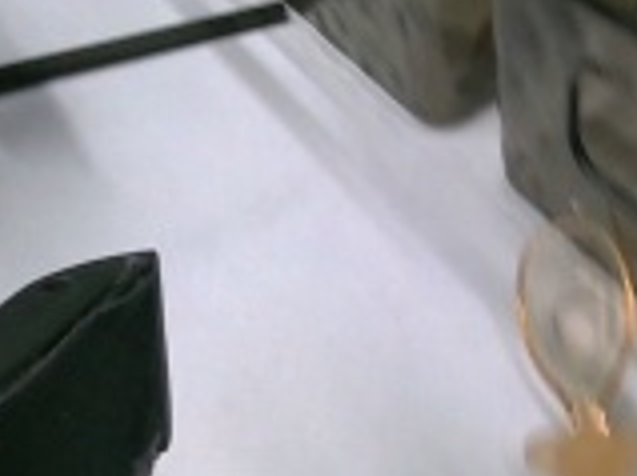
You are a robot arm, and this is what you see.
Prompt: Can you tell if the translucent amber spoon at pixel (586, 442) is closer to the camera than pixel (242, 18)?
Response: yes

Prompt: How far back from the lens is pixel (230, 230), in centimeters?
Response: about 24.9 cm

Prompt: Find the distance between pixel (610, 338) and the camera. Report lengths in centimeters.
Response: about 19.7 cm

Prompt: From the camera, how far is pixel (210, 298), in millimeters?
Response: about 235 mm

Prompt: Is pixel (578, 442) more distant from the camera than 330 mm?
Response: no

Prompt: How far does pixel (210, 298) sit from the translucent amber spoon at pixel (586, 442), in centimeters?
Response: about 10.6 cm

